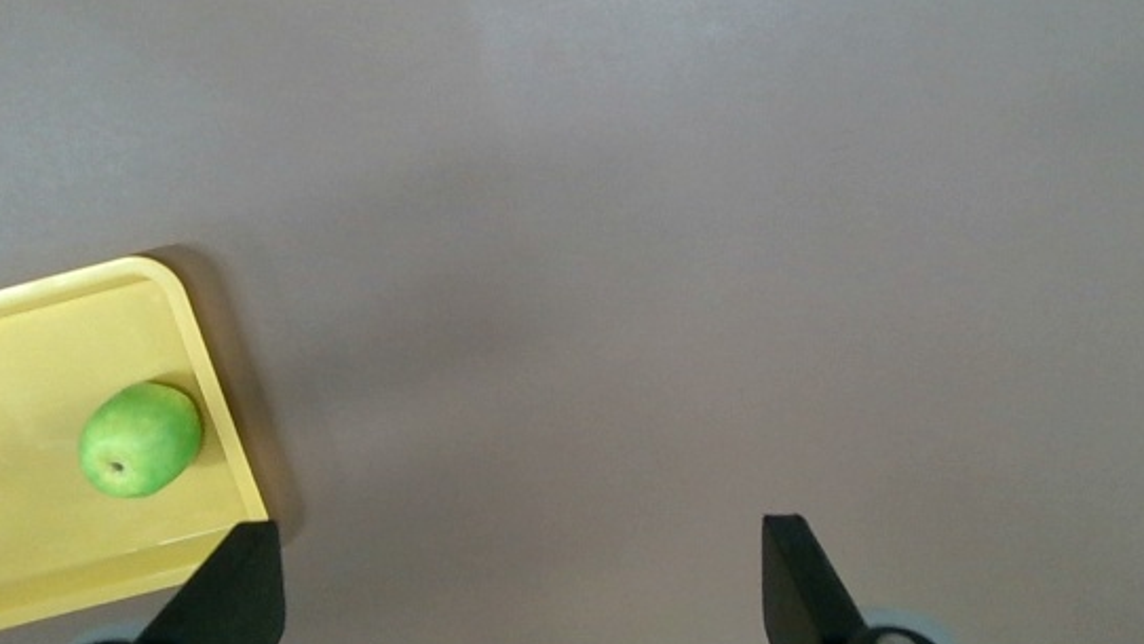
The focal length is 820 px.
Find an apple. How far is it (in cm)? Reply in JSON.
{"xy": [140, 440], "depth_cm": 58.0}
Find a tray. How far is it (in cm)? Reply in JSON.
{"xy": [24, 360], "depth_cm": 63.6}
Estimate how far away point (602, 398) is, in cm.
65.6
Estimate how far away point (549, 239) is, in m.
0.628
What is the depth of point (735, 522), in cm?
68.1
